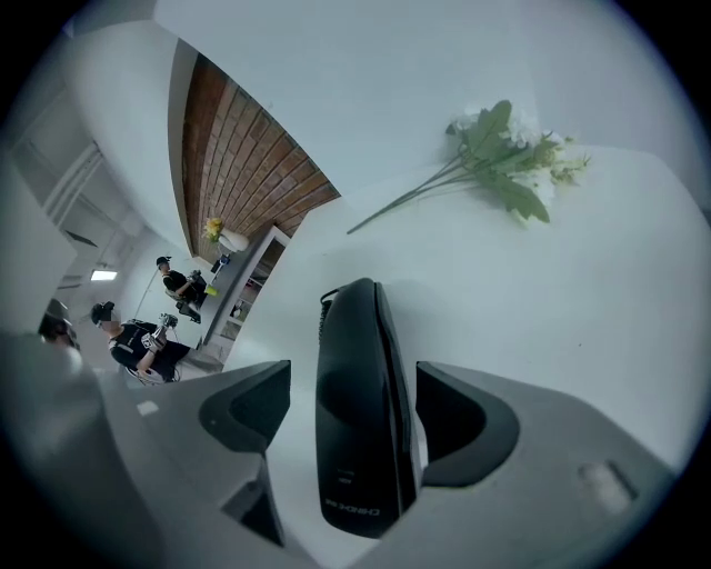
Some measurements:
the surface at 246,166 vs the surface at 321,298 farther ... surface at 246,166
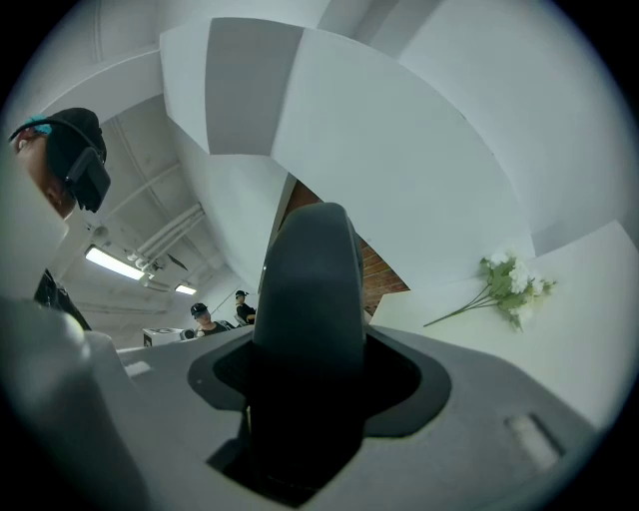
the surface at 388,145 vs the telephone near 305,290 farther ... surface at 388,145
